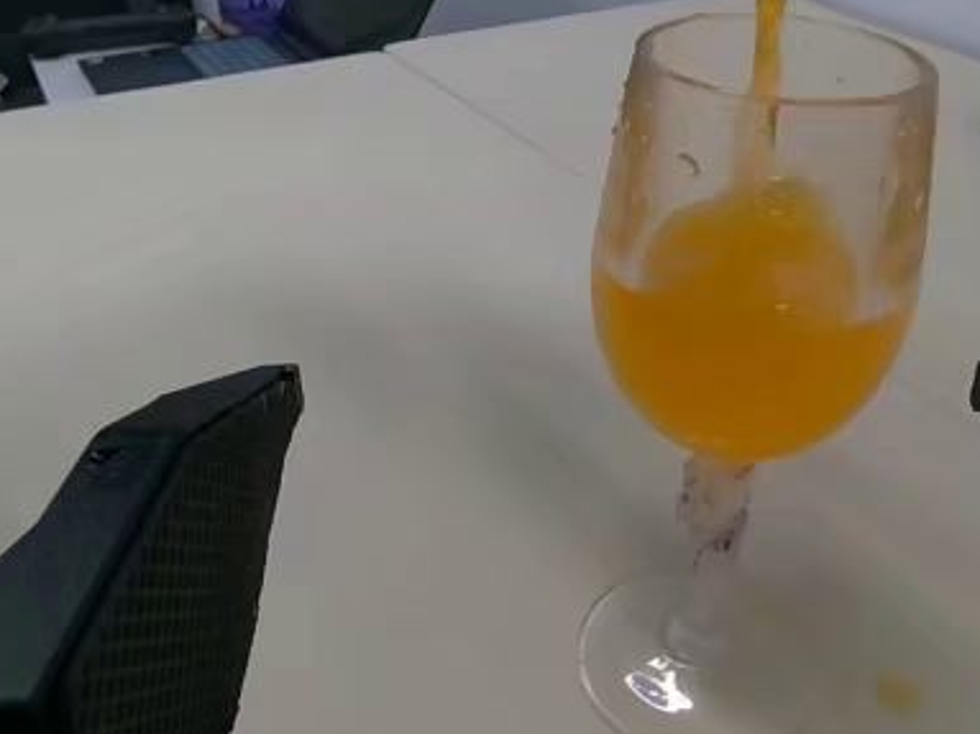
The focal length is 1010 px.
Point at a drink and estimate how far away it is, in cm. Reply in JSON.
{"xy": [740, 338], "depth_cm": 19.8}
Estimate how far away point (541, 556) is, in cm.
31.0
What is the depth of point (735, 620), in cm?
28.9
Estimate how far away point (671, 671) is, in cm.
27.3
